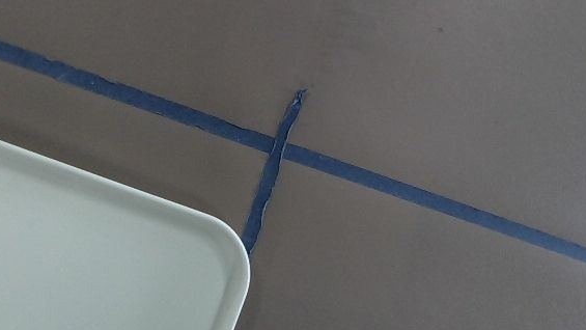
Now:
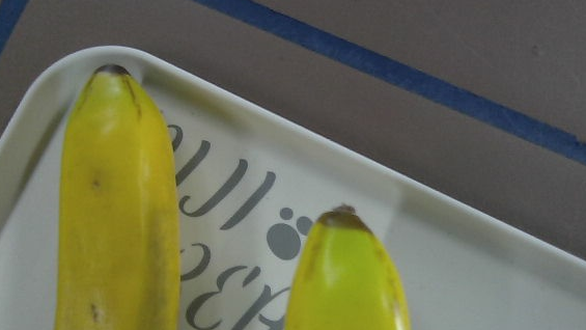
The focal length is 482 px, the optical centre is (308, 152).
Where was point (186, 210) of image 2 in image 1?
out of view
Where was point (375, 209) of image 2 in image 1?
out of view
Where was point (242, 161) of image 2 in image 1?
out of view
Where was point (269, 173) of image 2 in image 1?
out of view
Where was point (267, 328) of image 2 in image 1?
out of view
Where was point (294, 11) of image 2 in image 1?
out of view
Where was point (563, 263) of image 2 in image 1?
out of view
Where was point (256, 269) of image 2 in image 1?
out of view
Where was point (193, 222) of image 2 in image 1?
out of view
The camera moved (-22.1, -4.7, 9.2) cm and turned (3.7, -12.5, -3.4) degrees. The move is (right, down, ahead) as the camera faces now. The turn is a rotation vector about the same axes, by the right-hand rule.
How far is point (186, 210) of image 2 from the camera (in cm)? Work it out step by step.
In image 1: out of view, so can't triangulate
Depth ≈ 18.7 cm
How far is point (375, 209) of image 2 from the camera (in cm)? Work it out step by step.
In image 1: out of view, so can't triangulate
Depth ≈ 18.9 cm
